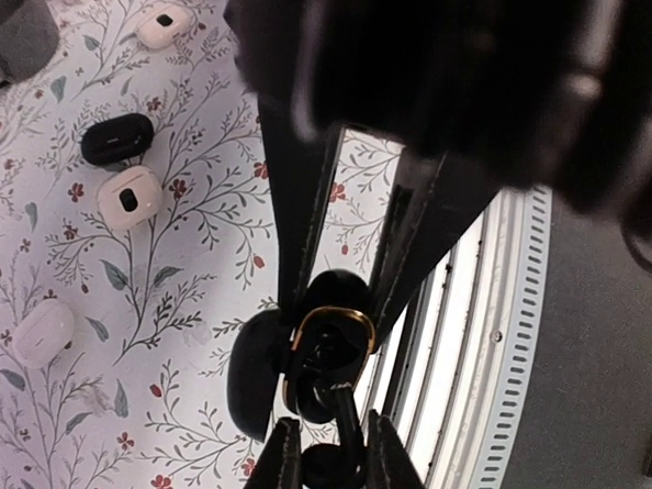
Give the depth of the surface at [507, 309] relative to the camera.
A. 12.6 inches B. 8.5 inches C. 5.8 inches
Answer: A.
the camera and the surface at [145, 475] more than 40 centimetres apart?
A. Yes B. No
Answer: B.
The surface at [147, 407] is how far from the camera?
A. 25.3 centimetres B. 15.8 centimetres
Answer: A.
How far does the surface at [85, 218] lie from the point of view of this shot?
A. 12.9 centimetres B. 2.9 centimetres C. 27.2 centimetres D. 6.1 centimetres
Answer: C.
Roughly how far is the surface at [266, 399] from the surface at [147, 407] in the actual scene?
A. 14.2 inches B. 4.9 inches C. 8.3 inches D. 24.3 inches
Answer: C.
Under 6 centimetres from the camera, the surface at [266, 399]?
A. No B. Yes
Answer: A.
